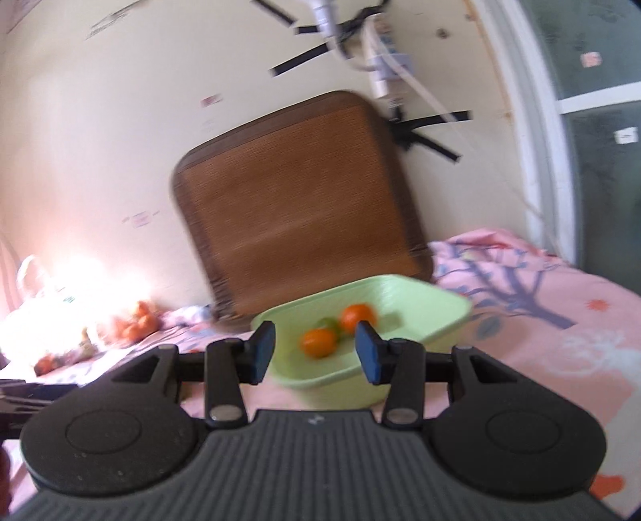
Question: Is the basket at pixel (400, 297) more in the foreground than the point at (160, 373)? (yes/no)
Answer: no

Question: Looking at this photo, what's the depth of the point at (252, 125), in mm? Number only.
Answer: 457

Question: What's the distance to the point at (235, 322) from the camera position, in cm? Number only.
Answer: 45.8

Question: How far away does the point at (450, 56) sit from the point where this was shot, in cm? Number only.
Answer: 42.3

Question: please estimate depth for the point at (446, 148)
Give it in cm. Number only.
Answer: 46.3

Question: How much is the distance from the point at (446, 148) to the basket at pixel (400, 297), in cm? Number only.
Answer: 30.4

